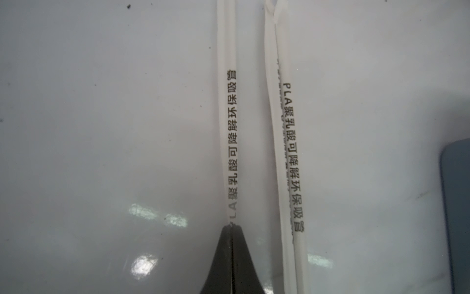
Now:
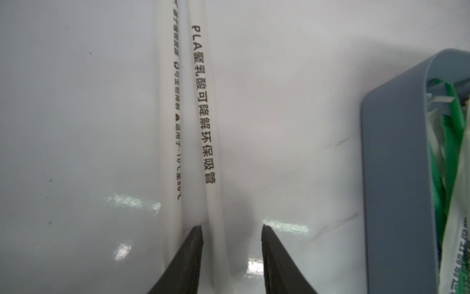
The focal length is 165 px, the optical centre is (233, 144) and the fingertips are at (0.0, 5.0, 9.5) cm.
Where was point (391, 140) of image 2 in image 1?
out of view
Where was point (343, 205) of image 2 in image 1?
[427, 264]
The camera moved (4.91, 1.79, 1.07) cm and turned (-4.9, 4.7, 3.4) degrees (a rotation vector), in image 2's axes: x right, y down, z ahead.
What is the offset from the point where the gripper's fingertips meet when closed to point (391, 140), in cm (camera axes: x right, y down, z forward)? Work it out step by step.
In image 1: out of view, so can't triangulate
Depth ~ 10.9 cm
Right of the camera = (x - centre x) * depth / focal length = (391 - 233) * 10.9 / 165 = 10.4 cm
Down from the camera = (y - centre y) * depth / focal length = (140 - 144) * 10.9 / 165 = -0.3 cm
From the fingertips = (right, down, depth) - fingertips = (10.4, -0.3, 10.9) - (0.0, 5.0, 9.5) = (10.4, -5.3, 1.4) cm
Between the fingers? no
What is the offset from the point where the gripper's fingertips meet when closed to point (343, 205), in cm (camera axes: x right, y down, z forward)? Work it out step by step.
In image 1: (427, 264)
Lens distortion: small
With the camera's turn undone = (427, 264) rotated by (4.9, -4.7, -3.4) degrees = (395, 225)
Shift in x = 395 - 343 = 52 px
Pixels from centre = 395 - 233 = 162 px
Depth = (focal length * move right - pixels from centre * move ahead) / shift = (165 * 4.91 - 162 * 1.07) / 52 = (810.15 - 173.34) / 52 = 636.81 / 52 = 12.2 cm
Right of the camera ~ 8.2 cm
Down from the camera ~ 4.3 cm
From the fingertips = (right, down, depth) - fingertips = (8.2, 4.3, 12.2) - (0.0, 5.0, 9.5) = (8.2, -0.7, 2.7) cm
Between the fingers? no
